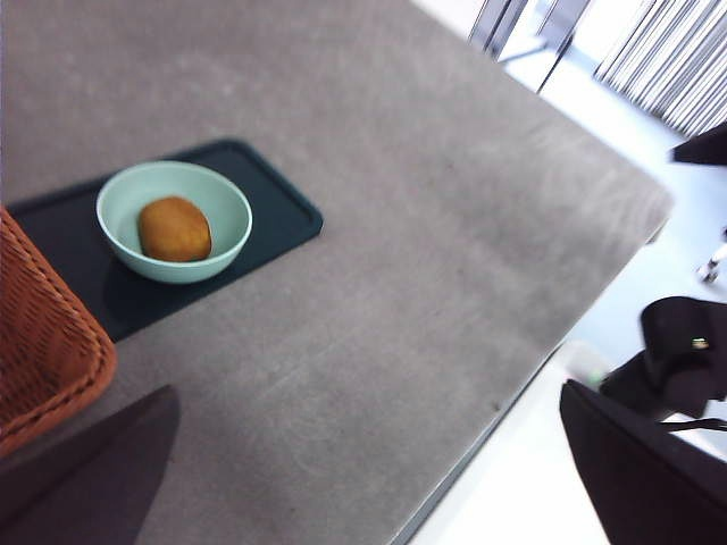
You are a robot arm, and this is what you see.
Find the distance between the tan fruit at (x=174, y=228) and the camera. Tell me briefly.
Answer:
I'd say 437 mm.
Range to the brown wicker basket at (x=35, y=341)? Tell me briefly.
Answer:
365 mm or so.
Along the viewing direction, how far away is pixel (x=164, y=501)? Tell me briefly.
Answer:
Depth: 350 mm.
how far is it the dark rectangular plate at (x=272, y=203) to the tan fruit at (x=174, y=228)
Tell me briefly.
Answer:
Straight line: 137 mm.
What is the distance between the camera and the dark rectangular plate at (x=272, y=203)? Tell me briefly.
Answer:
Its depth is about 556 mm.
